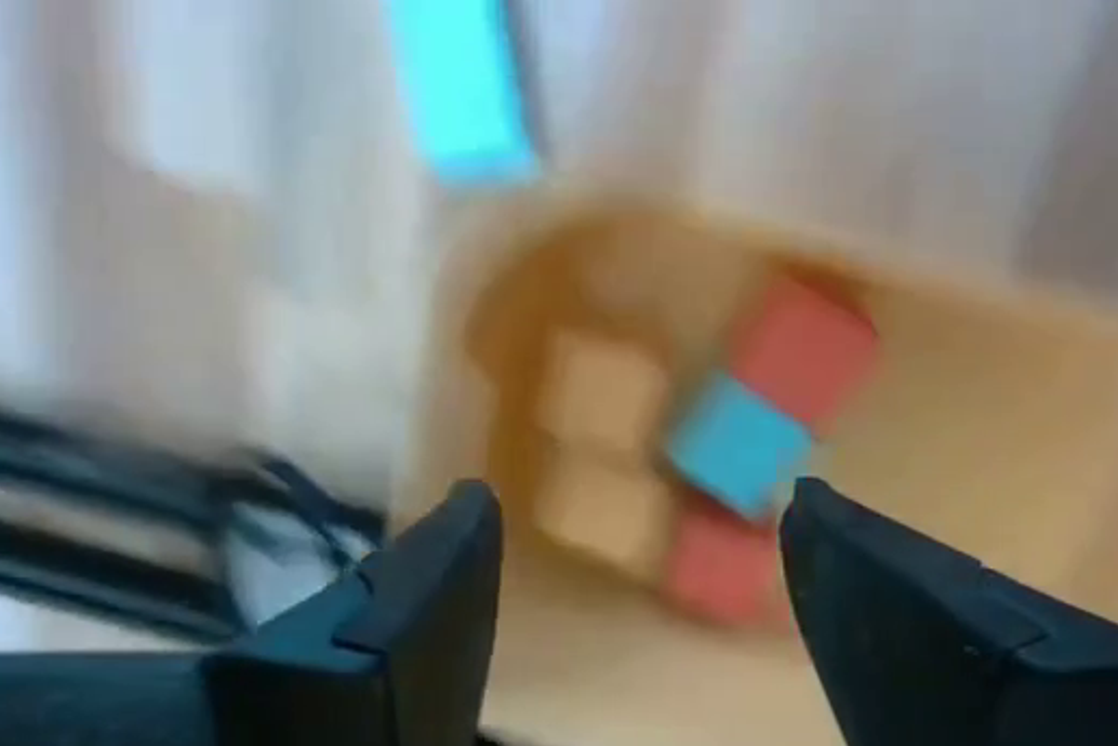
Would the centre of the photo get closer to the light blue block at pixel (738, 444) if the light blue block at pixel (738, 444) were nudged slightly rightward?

no

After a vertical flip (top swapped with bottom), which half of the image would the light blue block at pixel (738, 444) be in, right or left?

right

